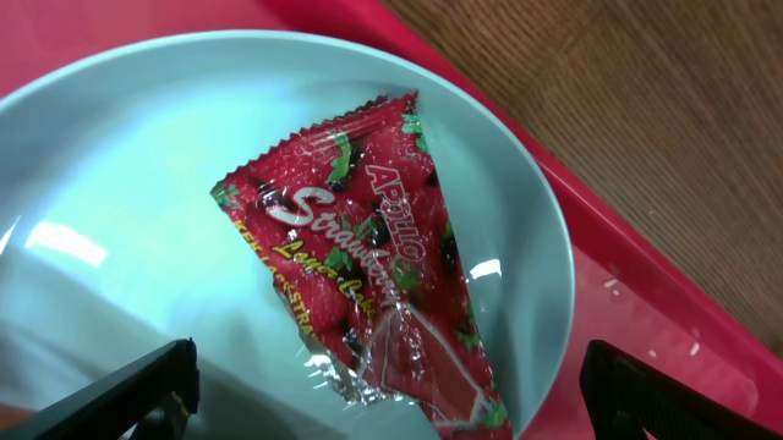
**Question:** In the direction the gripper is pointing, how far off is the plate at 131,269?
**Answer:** 2.3 cm

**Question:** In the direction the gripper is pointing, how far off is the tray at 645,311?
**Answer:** 6.9 cm

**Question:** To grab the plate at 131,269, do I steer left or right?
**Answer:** left

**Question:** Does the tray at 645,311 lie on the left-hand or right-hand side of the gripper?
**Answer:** right

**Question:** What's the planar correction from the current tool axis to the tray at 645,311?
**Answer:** 11.3 cm to the right and 4.0 cm down

